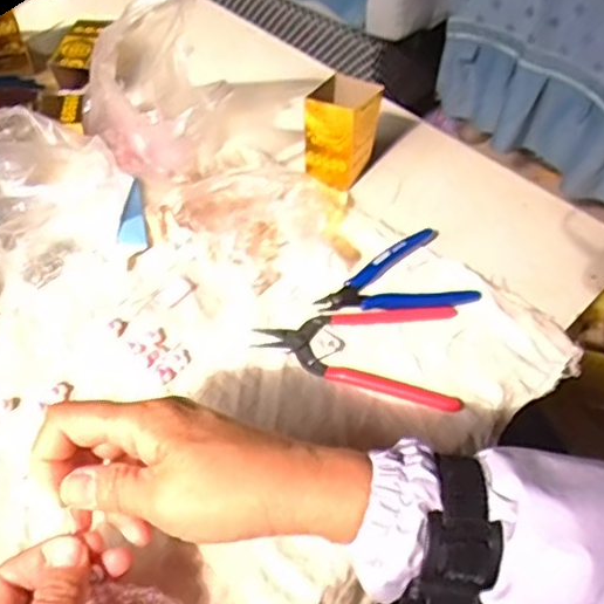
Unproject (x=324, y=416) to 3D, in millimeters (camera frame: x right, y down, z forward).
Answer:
(15, 75, 465)

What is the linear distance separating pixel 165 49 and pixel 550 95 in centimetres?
79.9

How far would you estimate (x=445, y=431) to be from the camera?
0.460 meters

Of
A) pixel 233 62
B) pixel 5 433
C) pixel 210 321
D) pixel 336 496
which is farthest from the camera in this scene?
pixel 233 62

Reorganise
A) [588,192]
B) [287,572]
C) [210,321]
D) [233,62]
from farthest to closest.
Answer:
[588,192] > [233,62] > [210,321] > [287,572]

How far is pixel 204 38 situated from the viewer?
762 millimetres

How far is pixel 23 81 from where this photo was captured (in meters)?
0.683

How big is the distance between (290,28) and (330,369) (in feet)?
3.263

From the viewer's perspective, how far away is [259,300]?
52.9 centimetres

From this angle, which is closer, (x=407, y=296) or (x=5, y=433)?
(x=5, y=433)

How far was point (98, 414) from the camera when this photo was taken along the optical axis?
0.336 m

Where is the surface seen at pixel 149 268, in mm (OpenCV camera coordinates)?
(-116, -25, 539)

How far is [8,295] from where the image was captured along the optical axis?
1.712 feet

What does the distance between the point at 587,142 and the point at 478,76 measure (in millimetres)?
223

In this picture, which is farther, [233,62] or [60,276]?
[233,62]

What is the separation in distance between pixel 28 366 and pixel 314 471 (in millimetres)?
250

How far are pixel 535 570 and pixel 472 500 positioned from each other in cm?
4.0

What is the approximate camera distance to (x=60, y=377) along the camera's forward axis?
1.569 feet

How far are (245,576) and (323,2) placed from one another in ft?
3.374

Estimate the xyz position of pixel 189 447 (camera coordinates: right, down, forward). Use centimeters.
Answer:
(-5.1, 6.6, 32.2)

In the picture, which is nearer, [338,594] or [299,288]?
[338,594]

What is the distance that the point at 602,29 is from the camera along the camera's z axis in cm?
104.7

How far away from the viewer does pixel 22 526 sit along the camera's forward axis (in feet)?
1.349
